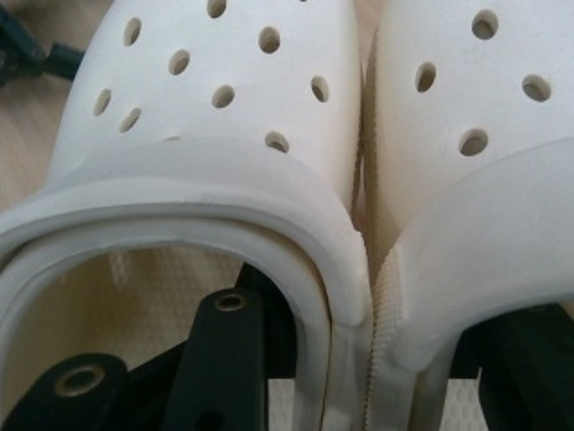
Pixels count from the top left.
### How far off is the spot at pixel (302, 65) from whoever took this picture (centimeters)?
About 9.2 centimeters from the camera.

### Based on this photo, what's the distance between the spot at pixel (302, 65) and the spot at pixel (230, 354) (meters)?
Close to 0.066 meters.

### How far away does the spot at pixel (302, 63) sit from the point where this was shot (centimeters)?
Approximately 9.2 centimeters.

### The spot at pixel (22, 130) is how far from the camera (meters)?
I'd estimate 0.296 meters.

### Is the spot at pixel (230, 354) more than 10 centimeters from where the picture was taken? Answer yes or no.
no

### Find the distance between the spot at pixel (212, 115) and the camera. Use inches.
It's about 3.4 inches away.

